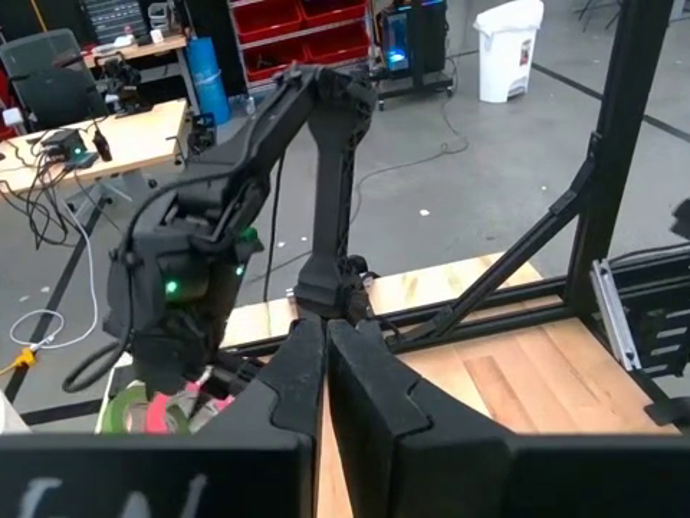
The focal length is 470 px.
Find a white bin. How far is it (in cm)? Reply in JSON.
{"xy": [508, 23], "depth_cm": 328.0}
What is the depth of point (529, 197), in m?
2.558
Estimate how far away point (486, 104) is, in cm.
363.7
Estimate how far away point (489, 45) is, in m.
3.390
